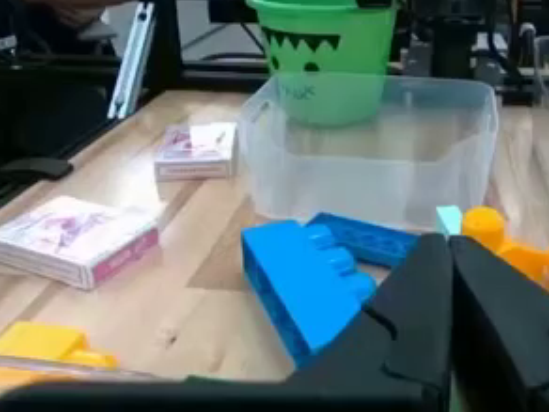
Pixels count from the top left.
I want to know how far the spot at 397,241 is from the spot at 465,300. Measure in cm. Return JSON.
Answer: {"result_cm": 34.9}
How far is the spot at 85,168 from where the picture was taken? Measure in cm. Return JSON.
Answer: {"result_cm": 60.1}
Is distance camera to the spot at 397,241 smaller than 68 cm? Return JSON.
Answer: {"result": true}
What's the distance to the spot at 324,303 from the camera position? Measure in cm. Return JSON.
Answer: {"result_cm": 33.8}
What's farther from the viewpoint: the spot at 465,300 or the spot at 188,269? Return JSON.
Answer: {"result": "spot at 188,269"}
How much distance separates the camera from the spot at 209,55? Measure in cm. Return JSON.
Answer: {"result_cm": 89.8}
